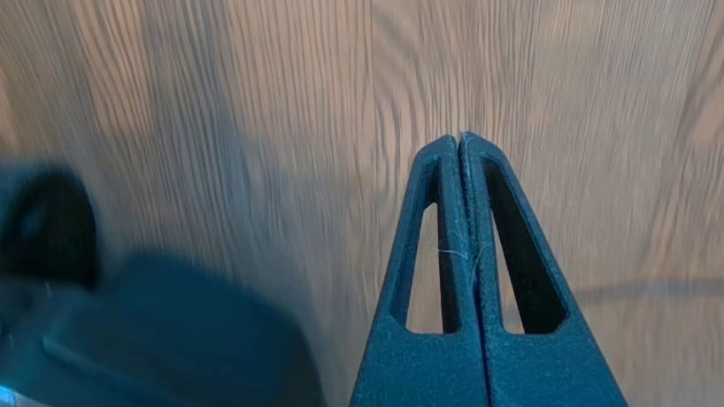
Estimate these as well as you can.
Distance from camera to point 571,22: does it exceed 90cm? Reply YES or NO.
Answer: NO
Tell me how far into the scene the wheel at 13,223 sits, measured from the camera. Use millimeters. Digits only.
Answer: 452
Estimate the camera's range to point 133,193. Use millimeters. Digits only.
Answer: 551
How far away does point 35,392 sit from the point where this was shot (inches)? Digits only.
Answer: 12.9
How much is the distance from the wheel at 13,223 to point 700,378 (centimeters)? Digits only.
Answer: 67.1
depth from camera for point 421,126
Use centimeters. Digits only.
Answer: 47.2
